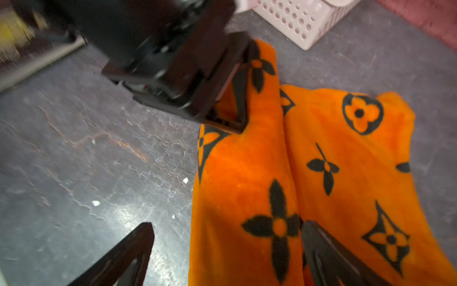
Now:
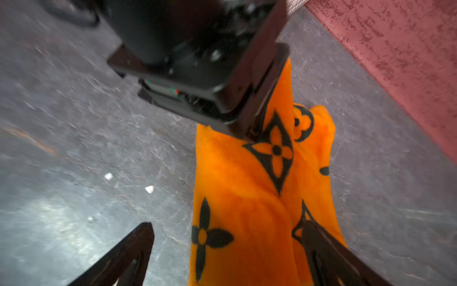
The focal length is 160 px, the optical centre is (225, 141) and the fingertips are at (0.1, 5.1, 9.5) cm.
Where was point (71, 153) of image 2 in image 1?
[157, 160]
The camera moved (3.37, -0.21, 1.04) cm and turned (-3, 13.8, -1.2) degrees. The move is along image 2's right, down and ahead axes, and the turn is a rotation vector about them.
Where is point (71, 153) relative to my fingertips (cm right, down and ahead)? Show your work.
Match in image 1: (157, 160)
Lens distortion: small
Corrected for the turn = (157, 160) rotated by (3, -13.8, 1.2) degrees = (105, 152)
Parallax in x = 105 - 71 = 34 px
Pixels from centre = 105 - 225 = -120 px
Depth = (focal length × move right - pixels from centre × move ahead) / parallax = (160 × 3.37 - (-120) × 1.04) / 34 = (539.2 - (-124.8)) / 34 = 664 / 34 = 19.5 cm
Right of the camera = (x - centre x) × depth / focal length = (71 - 225) × 19.5 / 160 = -18.8 cm
Down from the camera = (y - centre y) × depth / focal length = (153 - 141) × 19.5 / 160 = 1.5 cm
From the fingertips = (right, down, depth) - fingertips = (-18.8, 1.5, 19.5) - (0.1, 5.1, 9.5) = (-18.9, -3.6, 10.0) cm
Between the fingers? no
